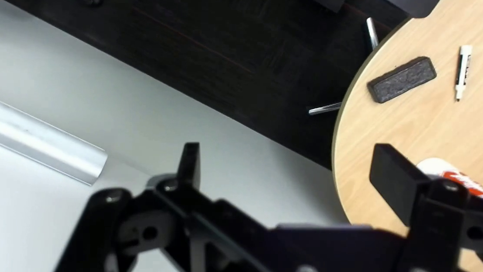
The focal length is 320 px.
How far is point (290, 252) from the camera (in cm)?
7.5
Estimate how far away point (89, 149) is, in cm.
55.4
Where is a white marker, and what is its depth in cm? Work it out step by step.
Location: (467, 47)
Opposite edges: (459, 100), (466, 45)
Size in the image = √((466 − 459)² + (100 − 45)²) = 55 px
Actual size ≈ 11.6 cm
Depth = focal length × actual size ÷ size in the image = 320 × 11.6 ÷ 55 = 67.5 cm
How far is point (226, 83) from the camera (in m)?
1.44
